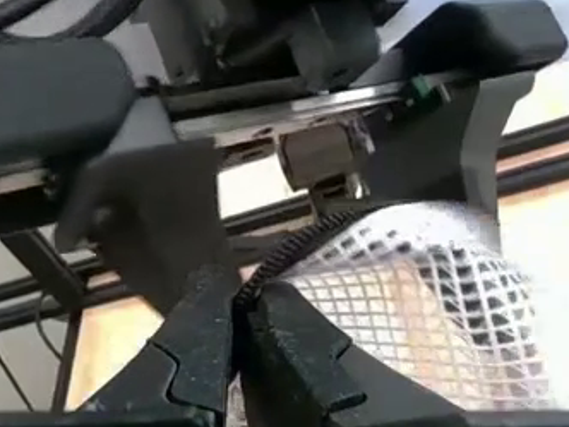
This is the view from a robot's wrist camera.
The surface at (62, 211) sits 5 inches from the camera.
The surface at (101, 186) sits 4 inches from the camera.
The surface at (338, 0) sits 6 inches from the camera.
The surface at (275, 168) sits 31 inches from the camera.
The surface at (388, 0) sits 6 inches from the camera.
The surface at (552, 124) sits 27 inches from the camera.
